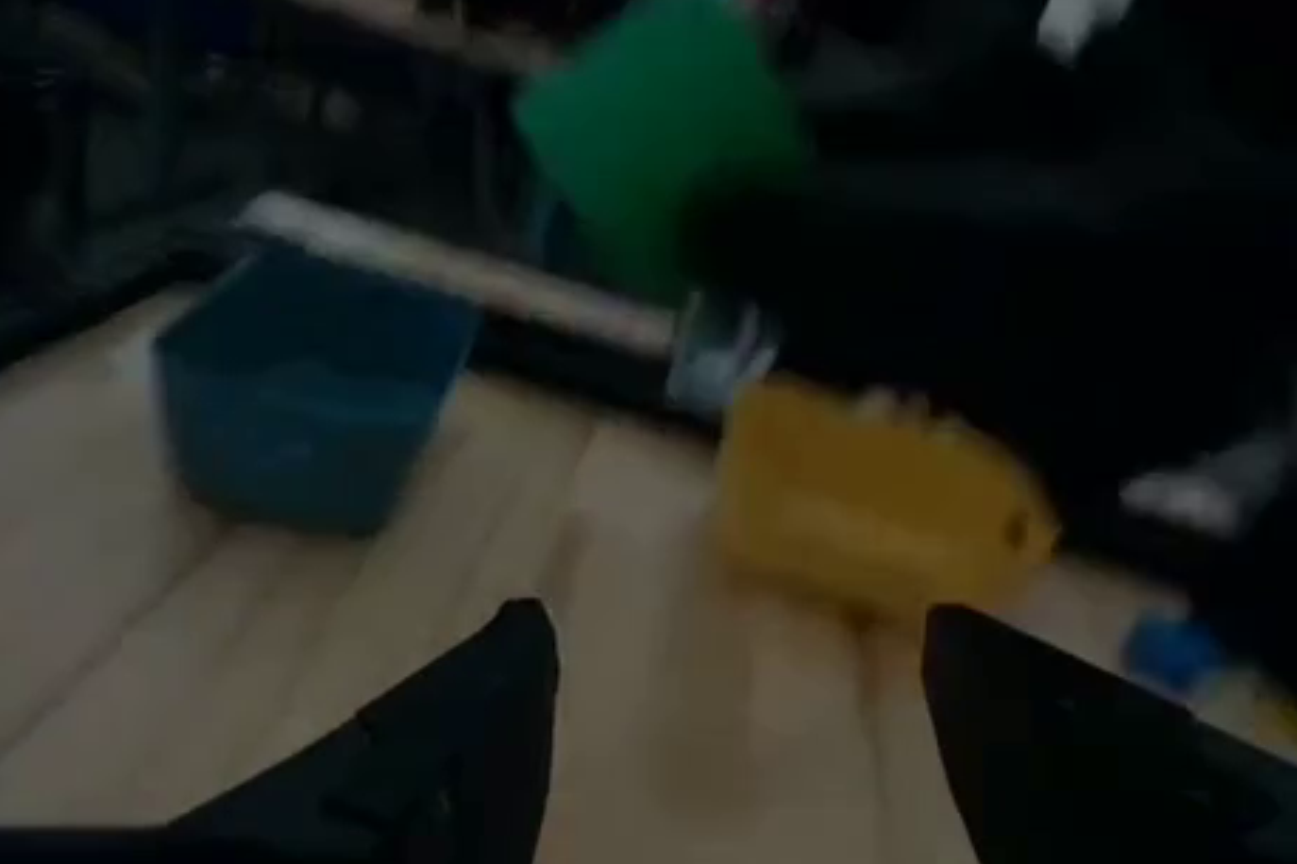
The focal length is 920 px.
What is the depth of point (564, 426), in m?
0.488
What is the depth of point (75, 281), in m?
0.419
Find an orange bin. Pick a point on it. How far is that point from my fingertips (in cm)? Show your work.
Where the fingertips would meet: pixel (757, 654), depth ≈ 11.0 cm
Orange bin: pixel (882, 511), depth ≈ 47.5 cm
Ahead = object depth - fingertip depth = 47.5 - 11.0 = 36.5 cm
Right of the fingertips ≈ 9.8 cm
Down from the fingertips ≈ -1.0 cm
Straight-line distance = sqrt(ahead^2 + right^2 + down^2) = sqrt(36.5^2 + 9.8^2 + (-1.0)^2) = 37.8 cm
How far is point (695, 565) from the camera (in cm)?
41.1
